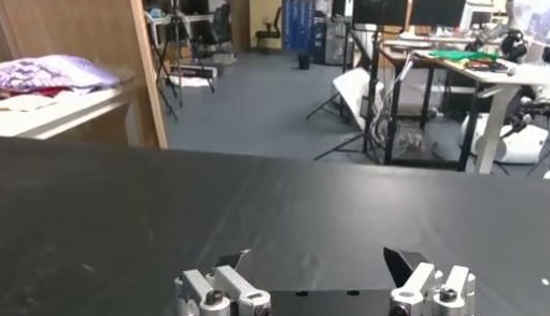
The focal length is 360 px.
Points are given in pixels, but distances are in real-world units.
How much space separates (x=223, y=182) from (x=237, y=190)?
3.5 cm

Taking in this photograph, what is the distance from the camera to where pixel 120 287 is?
0.34 meters

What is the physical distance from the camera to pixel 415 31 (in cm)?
366.6

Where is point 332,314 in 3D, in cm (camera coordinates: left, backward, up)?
(-2.5, -14.8, -6.8)

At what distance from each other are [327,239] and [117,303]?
0.22 m

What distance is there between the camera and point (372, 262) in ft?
1.20

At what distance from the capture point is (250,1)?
6.88 metres

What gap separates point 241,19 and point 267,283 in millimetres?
7180

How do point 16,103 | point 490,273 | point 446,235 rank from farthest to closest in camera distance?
1. point 16,103
2. point 446,235
3. point 490,273

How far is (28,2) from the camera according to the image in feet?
4.49

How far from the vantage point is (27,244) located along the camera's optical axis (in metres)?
0.41

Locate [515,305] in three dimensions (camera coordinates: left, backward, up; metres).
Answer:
(-0.224, -0.306, -0.138)

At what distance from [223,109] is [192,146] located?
1.00 meters

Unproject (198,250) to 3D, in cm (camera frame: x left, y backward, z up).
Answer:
(8.3, -39.2, -10.2)

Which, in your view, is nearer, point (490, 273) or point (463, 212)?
point (490, 273)

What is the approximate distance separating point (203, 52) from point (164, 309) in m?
5.93

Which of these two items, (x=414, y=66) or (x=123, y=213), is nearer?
(x=123, y=213)

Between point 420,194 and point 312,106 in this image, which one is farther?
point 312,106

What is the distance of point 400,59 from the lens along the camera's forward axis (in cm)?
199.2

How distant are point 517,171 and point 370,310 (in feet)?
8.85

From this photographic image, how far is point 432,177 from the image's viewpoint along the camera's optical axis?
535 millimetres

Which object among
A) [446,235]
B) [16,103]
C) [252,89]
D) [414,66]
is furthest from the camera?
[252,89]

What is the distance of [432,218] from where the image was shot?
0.44m
